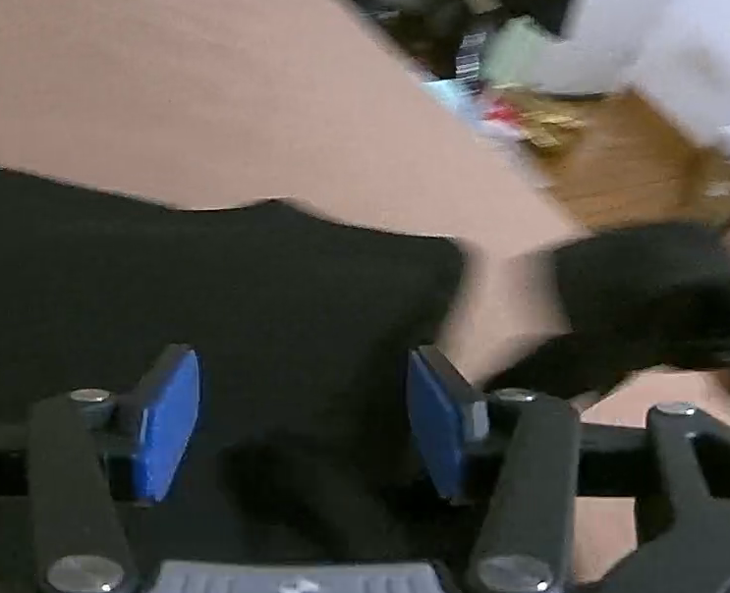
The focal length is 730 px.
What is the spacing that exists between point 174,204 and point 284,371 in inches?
5.31

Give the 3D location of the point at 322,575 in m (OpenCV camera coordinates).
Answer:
(-0.004, 0.027, 0.066)

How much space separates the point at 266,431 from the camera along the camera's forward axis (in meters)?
0.351

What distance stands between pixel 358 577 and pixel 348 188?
494 mm

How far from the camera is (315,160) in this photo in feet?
1.819

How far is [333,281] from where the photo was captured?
451mm

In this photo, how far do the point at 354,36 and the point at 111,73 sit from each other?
1.153 ft

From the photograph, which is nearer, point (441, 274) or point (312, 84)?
point (441, 274)

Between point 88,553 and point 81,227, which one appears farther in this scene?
point 81,227

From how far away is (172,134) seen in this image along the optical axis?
491 mm

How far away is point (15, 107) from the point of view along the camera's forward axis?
1.416 feet

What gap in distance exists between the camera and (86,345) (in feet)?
1.105

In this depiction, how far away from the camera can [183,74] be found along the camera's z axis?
1.823ft

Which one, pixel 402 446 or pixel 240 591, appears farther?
pixel 402 446

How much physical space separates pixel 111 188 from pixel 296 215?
123mm

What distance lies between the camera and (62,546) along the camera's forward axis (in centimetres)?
6.5

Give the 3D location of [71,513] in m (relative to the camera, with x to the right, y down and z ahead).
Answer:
(-0.030, 0.024, 0.071)

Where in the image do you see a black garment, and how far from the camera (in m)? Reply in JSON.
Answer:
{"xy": [90, 312], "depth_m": 0.351}
